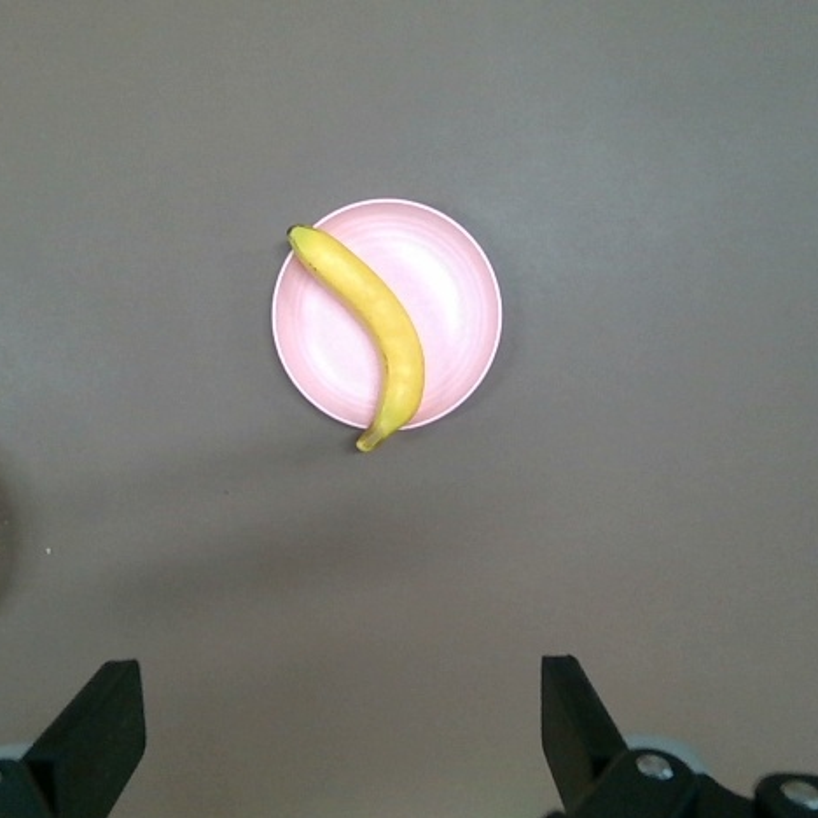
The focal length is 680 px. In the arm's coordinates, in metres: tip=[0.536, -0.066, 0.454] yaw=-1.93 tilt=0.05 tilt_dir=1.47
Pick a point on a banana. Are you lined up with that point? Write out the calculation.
Banana: at (360, 289)
Where the gripper would land: (392, 431)
Error right in the picture ≈ -0.024 m
Error up in the picture ≈ 0.117 m
Picture right, in the arm's axes = (cos(yaw), sin(yaw)) = (cos(-1.93), sin(-1.93)) = (-0.352, -0.936)
Picture up, in the arm's axes = (-sin(yaw), cos(yaw)) = (0.936, -0.352)
Move = error right * picture right + error up * picture up = -0.024 * (-0.352, -0.936) + 0.117 * (0.936, -0.352) = (0.118, -0.019) m
Target = tip + move = (0.536, -0.066) + (0.118, -0.019) = (0.654, -0.085) m
Length of the move = sqrt(0.118^2 + (-0.019)^2) = 0.120 m
Lined up (within 0.02 m)? 0.120 >= 0.02, so no
